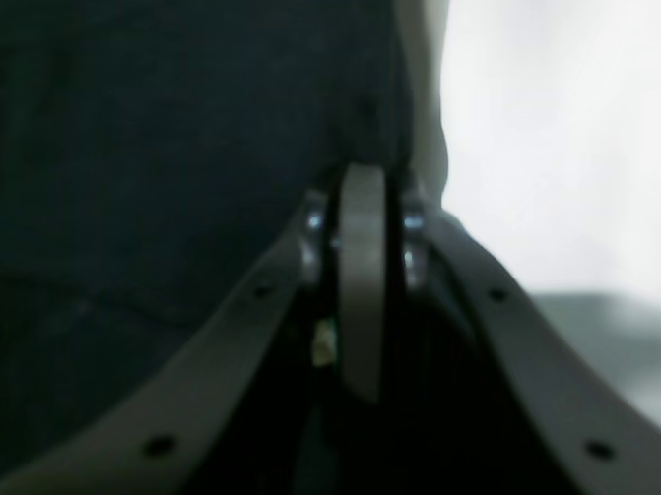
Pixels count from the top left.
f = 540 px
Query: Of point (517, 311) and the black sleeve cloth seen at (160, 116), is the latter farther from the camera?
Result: Yes
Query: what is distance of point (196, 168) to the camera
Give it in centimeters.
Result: 15.7 centimeters
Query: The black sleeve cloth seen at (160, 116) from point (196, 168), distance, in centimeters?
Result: 1.8 centimeters
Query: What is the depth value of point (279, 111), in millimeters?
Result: 147 millimeters
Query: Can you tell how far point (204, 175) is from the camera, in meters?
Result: 0.157 meters
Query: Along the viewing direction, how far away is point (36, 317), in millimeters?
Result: 177 millimeters
